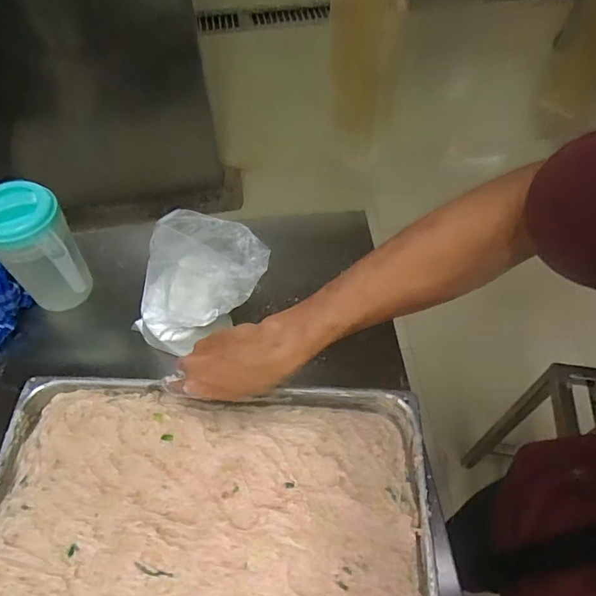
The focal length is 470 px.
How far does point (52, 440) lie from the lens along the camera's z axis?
0.58 m

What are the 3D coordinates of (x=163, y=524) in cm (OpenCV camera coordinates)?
(-15.2, 25.6, 50.8)

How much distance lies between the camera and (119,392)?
0.64 metres

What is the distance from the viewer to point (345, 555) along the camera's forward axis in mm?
492

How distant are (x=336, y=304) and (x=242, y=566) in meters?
0.30

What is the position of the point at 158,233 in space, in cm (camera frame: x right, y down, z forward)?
(-17.7, -8.0, 60.5)

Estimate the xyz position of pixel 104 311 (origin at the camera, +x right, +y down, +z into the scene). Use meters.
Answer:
(-0.357, 0.027, 0.867)

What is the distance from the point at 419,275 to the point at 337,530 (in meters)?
0.29

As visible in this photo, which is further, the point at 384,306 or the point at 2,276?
the point at 2,276

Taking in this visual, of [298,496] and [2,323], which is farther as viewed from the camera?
[2,323]

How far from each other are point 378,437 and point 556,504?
8.72 inches

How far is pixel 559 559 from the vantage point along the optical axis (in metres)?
0.42

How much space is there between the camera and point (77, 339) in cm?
91.1

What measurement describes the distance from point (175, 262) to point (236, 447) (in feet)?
0.84

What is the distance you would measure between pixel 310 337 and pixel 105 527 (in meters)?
0.33

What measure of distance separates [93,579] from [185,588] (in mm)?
103

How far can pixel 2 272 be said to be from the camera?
2.501ft

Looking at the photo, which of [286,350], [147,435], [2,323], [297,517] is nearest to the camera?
[286,350]

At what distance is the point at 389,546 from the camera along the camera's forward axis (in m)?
0.50

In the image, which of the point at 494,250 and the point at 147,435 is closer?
the point at 494,250

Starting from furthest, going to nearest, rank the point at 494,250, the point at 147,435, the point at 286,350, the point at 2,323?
the point at 2,323 → the point at 147,435 → the point at 286,350 → the point at 494,250

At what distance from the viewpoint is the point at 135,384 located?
2.091 ft

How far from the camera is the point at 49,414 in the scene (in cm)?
60.8
